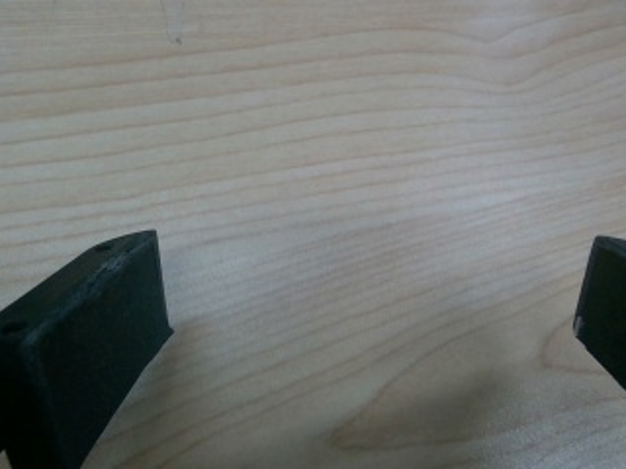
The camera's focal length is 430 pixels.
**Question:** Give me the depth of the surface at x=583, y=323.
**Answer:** 86 mm

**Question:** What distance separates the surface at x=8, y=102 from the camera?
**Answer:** 135 mm

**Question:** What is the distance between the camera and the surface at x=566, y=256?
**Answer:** 123 mm

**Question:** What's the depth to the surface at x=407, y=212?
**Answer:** 126 mm

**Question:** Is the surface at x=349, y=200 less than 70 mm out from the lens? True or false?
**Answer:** false

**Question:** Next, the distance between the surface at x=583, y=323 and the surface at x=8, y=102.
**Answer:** 170 mm

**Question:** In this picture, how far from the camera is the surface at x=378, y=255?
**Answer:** 119 mm

